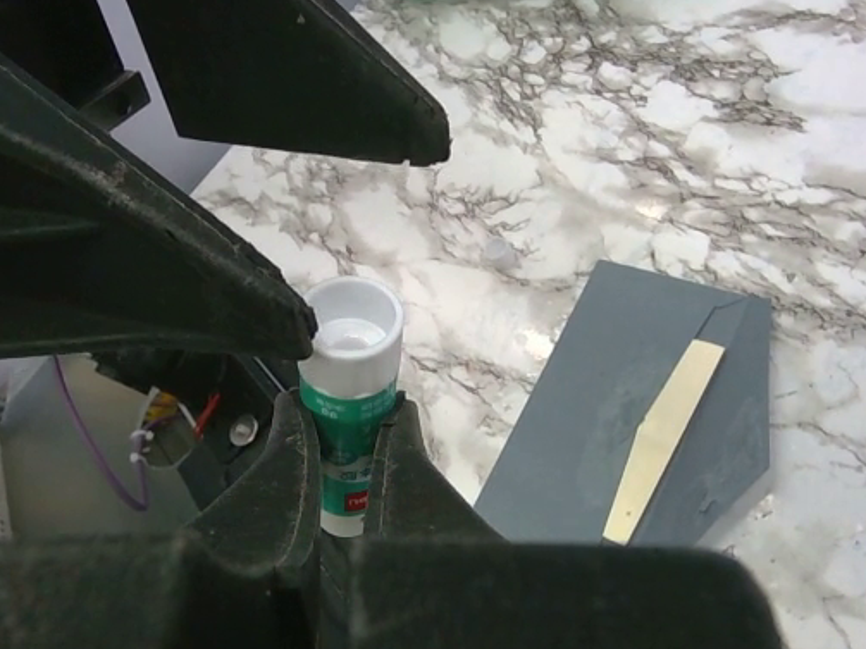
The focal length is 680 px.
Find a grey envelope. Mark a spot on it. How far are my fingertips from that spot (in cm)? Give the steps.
Where the fingertips would meet: at (359, 413), depth ≈ 14.9 cm
Grey envelope: at (632, 324), depth ≈ 48.0 cm
Ahead = object depth − fingertip depth = 48.0 − 14.9 = 33.1 cm
Right of the fingertips ≈ 18.1 cm
Down from the fingertips ≈ -1.9 cm
Distance = √(ahead² + right² + down²) = √(33.1² + 18.1² + (-1.9)²) = 37.8 cm
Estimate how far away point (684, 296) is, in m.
0.470
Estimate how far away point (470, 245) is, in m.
0.585
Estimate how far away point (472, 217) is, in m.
0.597
